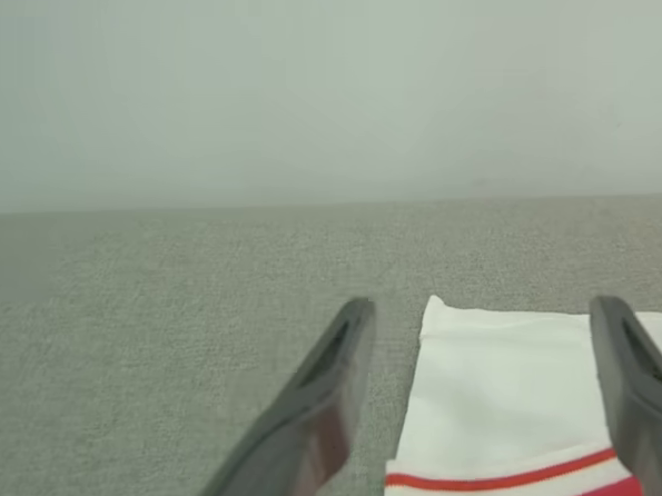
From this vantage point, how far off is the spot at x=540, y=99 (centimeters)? 44.9 centimeters
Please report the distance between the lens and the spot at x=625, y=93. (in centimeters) 44.3 centimeters
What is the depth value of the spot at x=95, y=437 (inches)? 8.5 inches
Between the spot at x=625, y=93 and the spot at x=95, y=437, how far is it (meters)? 0.459 meters
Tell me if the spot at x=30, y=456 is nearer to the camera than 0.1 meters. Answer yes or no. no
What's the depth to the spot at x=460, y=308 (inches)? 9.8 inches
